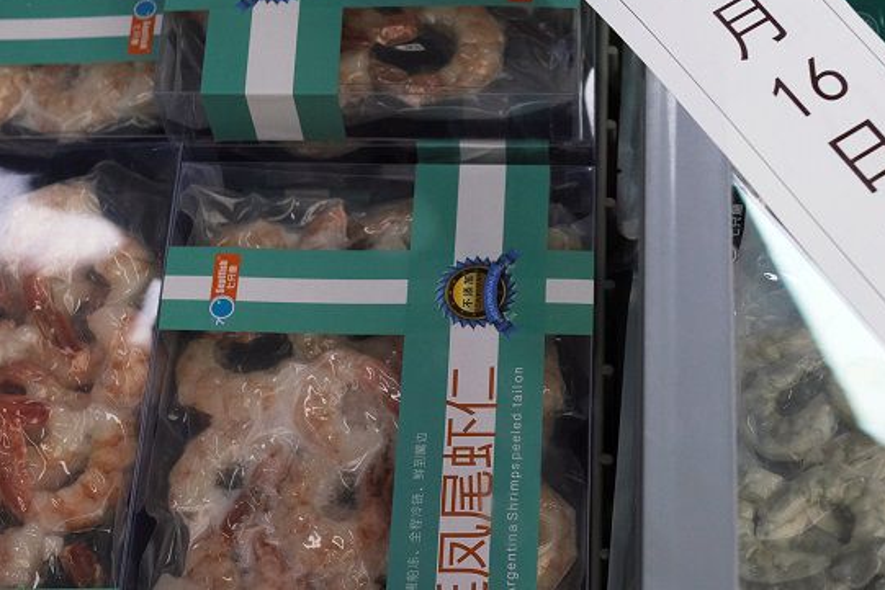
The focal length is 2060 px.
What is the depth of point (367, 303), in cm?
103.5
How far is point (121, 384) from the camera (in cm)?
103.8
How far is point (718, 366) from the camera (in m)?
0.81
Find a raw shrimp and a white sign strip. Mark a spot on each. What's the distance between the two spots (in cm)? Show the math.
Raw shrimp: pixel (424, 53), depth ≈ 108.0 cm
White sign strip: pixel (717, 4), depth ≈ 81.1 cm
Offset across the image ≈ 15.1 cm
Depth offset = 108.0 − 81.1 = 26.9 cm
Total distance = √(offset across the image² + depth offset²) = √(15.1² + 26.9²) = 30.8 cm
